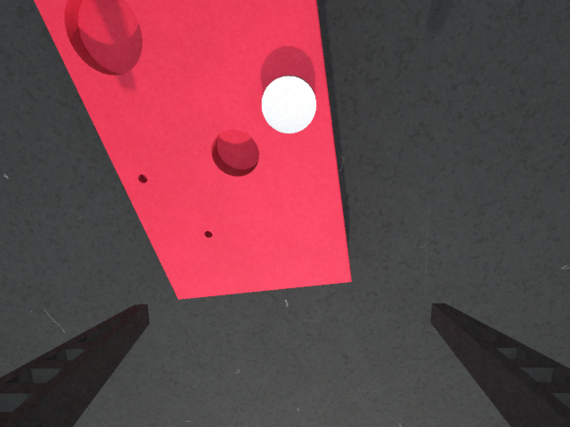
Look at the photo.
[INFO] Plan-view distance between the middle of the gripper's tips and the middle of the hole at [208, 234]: 4.6cm
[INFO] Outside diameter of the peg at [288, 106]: 2.1cm
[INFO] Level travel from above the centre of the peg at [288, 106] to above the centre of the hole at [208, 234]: 7.9cm
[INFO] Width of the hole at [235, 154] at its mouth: 2.2cm
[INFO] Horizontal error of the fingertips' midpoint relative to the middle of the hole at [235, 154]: 5.4cm
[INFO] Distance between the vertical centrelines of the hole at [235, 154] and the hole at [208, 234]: 4.7cm
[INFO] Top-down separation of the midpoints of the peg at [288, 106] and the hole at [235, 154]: 3.3cm
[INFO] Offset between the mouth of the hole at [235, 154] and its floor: 1.0cm
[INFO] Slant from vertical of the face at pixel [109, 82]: 90°
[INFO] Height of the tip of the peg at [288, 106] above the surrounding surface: 0.7cm
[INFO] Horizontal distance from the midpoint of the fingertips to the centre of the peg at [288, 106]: 6.8cm
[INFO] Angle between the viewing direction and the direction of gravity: 29°
